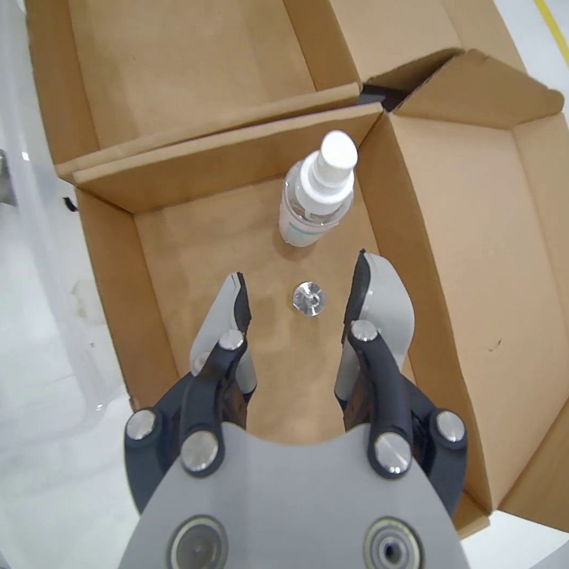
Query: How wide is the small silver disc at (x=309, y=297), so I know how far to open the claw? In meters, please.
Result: Around 0.030 meters.
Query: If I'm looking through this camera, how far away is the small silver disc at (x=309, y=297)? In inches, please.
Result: Around 9.1 inches.
